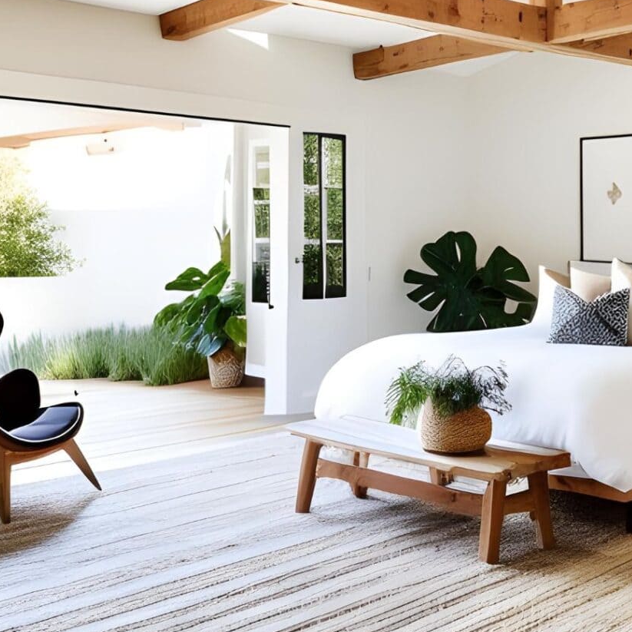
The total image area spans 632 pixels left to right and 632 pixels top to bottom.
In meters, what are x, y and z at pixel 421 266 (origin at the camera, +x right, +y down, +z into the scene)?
(0.82, -0.39, 7.60)

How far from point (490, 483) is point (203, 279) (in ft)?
16.9

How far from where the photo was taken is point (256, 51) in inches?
252

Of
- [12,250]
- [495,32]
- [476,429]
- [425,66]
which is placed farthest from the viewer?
[12,250]

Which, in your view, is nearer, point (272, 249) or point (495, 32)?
point (495, 32)

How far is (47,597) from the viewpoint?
3478 millimetres

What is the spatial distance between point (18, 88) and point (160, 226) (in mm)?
4243

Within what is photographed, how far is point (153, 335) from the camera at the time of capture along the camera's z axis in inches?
348

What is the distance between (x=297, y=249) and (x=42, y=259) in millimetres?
3459

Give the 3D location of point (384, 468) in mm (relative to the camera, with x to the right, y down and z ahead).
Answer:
(370, 826, 5306)

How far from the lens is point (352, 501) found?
466 centimetres

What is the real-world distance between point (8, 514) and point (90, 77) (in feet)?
8.23

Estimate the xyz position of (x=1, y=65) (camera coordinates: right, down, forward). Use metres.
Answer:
(-1.65, -1.31, 5.18)

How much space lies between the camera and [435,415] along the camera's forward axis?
3911 millimetres

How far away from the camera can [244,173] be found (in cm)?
810

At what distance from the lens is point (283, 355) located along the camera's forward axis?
6736mm

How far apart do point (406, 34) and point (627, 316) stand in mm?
2632

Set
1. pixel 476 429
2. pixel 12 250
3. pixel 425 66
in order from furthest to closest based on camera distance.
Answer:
pixel 12 250
pixel 425 66
pixel 476 429

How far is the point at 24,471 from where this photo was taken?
5.46m

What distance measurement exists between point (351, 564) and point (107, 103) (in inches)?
124

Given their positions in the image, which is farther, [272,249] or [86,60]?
[272,249]

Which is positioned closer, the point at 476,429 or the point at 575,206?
the point at 476,429

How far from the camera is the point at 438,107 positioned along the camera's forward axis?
7672 millimetres
